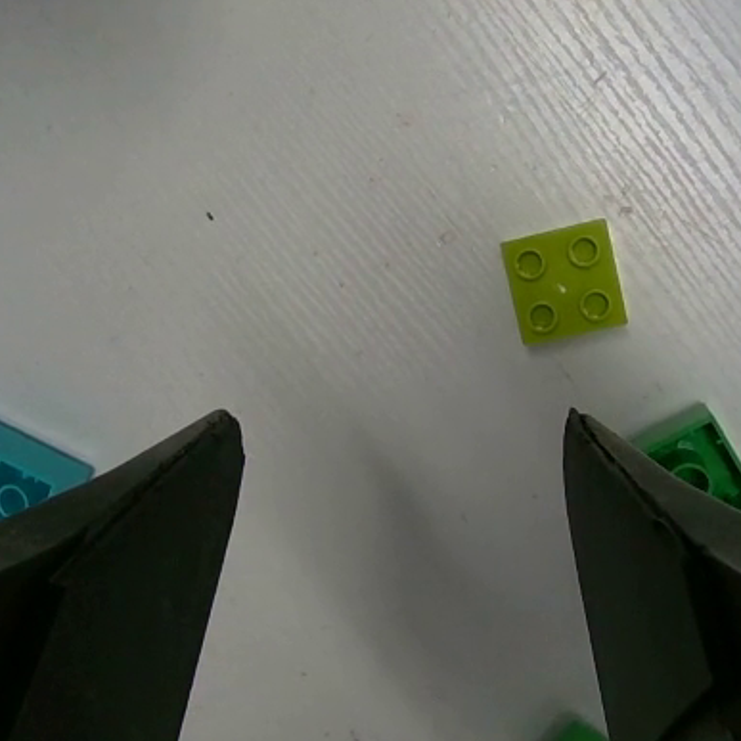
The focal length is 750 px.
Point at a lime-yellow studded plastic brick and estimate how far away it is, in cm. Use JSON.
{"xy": [561, 272], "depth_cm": 22.0}
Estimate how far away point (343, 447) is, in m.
0.261
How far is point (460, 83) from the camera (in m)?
0.237
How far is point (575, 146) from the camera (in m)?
0.233
